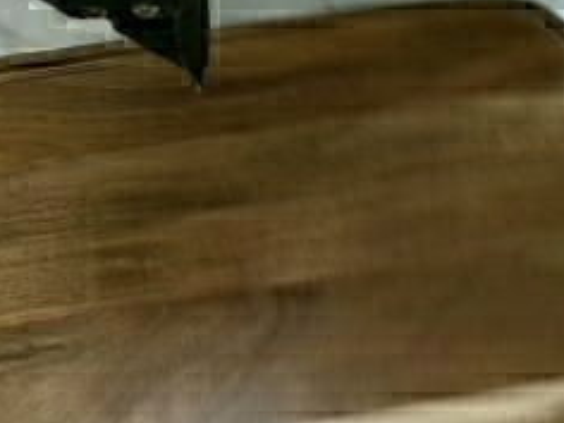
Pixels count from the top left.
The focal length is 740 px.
<question>distance from camera to the dark wooden board @ column 297, row 285? Give it in centimetres. Digits only.</question>
<answer>39.3</answer>
<question>Measure the dark wooden board @ column 297, row 285 to pixel column 309, row 388, straight line. Give it in centimetres. Digits only.</question>
<answer>5.4</answer>
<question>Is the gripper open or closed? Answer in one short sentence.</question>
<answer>It's not possible to tell for certain, because only part of the gripper is in view.</answer>
<question>How far is pixel column 233, row 70 from me, looking through this camera? Give it in centimetres. Digits only.</question>
<answer>42.7</answer>
<question>Give me the depth of pixel column 185, row 419. Give it in centimetres. Digits only.</question>
<answer>36.7</answer>
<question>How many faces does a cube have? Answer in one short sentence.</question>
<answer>A cube has six faces.</answer>
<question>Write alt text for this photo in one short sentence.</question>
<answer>A blurry close-up of a brown wooden surface with a dark pointed gripper part at the top left.</answer>
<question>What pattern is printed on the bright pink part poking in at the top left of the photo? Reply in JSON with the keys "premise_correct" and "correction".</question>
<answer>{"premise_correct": false, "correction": "The part poking in at the top left is black, not bright pink."}</answer>
